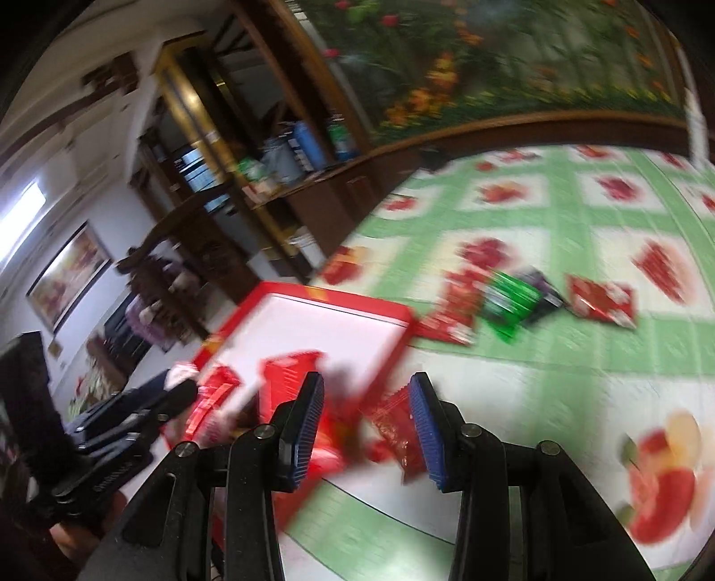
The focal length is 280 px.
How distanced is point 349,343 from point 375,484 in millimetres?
141

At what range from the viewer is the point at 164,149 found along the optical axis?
2396 mm

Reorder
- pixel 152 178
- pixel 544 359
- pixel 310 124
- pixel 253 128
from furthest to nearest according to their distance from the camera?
pixel 152 178 > pixel 253 128 > pixel 310 124 > pixel 544 359

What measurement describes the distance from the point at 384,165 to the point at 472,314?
53.05 inches

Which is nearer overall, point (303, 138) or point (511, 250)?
point (511, 250)

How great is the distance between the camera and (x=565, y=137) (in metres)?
0.752

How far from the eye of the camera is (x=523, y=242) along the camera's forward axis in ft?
0.883

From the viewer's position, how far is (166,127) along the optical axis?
2226mm

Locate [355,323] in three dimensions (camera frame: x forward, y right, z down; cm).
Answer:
(28.7, -0.9, 1.7)

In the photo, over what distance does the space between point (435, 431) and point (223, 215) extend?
389.3cm

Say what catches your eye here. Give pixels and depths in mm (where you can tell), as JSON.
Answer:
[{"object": "dark packet", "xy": [543, 291], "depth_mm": 194}, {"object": "green packet", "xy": [510, 302], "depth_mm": 193}, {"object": "red snack packet", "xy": [396, 431]}]

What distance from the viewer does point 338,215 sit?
1.536m

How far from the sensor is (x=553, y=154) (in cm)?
40.3

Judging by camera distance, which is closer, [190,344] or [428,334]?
[428,334]

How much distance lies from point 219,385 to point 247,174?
1.878 meters

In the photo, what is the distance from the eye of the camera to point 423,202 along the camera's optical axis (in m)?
0.464

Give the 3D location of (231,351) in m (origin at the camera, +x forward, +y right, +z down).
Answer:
(0.347, -0.185, 0.061)

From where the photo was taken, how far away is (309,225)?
5.690 ft
